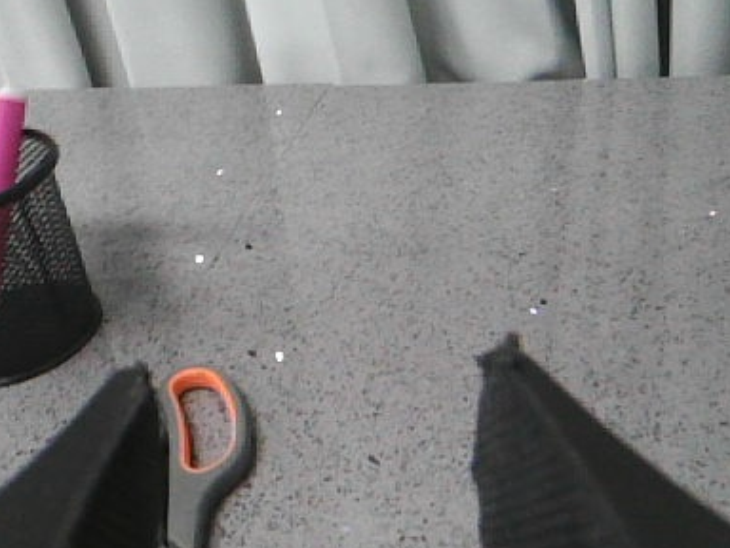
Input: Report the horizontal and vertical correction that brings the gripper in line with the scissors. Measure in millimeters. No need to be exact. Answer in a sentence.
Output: The horizontal and vertical correction to target the scissors is 45 mm to the left and 167 mm down.
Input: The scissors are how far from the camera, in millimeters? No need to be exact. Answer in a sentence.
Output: Seen from the camera, the scissors lie at a depth of 356 mm.
